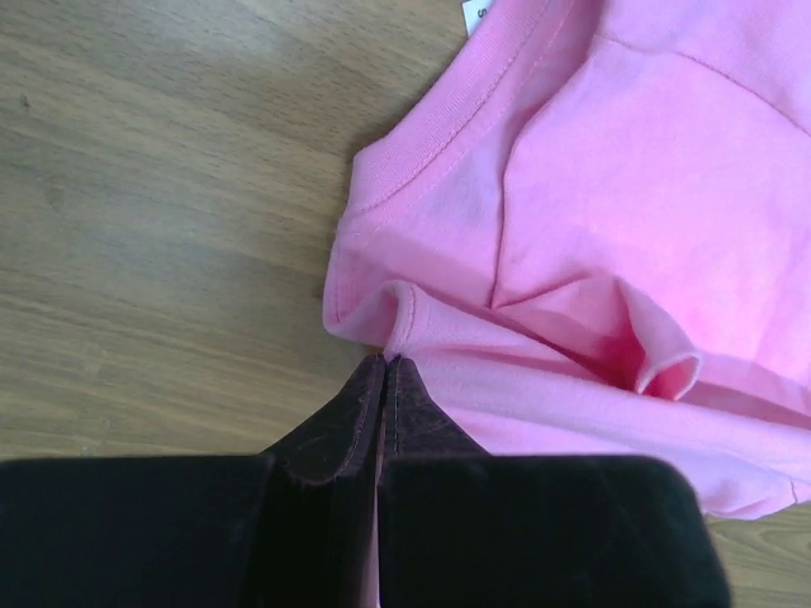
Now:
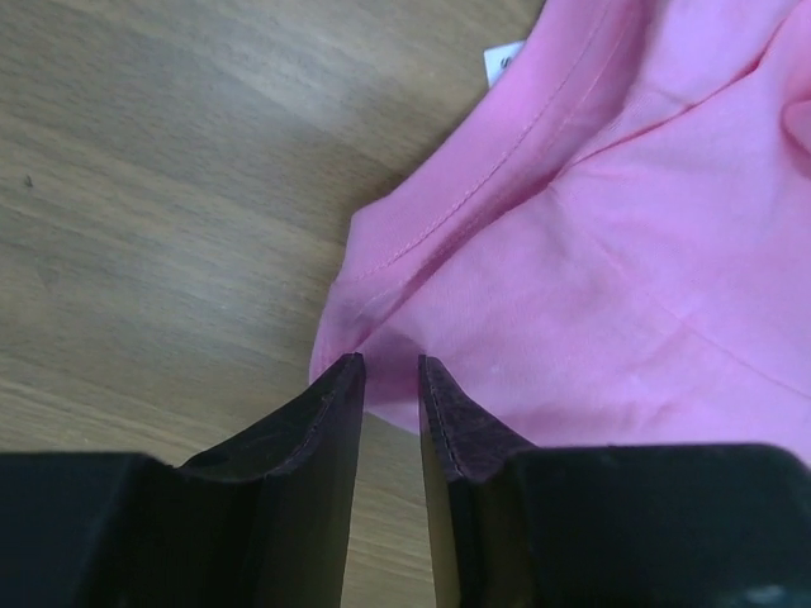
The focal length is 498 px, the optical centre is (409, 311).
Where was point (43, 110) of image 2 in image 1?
[32, 27]
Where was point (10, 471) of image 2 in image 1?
on the gripper
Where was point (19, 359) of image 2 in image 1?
[33, 277]
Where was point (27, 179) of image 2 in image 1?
[23, 99]
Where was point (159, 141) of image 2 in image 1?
[150, 57]
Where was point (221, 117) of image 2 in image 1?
[209, 32]
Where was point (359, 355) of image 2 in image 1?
moved
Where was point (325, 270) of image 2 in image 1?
[315, 178]
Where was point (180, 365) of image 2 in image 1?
[187, 275]
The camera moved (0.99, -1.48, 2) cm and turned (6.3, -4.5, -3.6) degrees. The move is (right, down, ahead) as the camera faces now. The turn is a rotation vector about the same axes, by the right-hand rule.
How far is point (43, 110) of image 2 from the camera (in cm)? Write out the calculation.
Match in image 1: (32, 27)
Lens distortion: small
Without the rotation = (32, 27) rotated by (-6.3, 4.5, 3.6) degrees = (123, 88)
Parallax in x = 123 - 43 = 80 px
Pixels from centre = 123 - 409 = -286 px
Depth = (focal length × move right - pixels from centre × move ahead) / parallax = (498 × 0.99 - (-286) × 2) / 80 = (493.02 - (-572)) / 80 = 1065.02 / 80 = 13.3 cm
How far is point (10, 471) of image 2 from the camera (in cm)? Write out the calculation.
Match in image 1: it moves with the camera, so can't triangulate
Estimated depth ≈ 3.3 cm
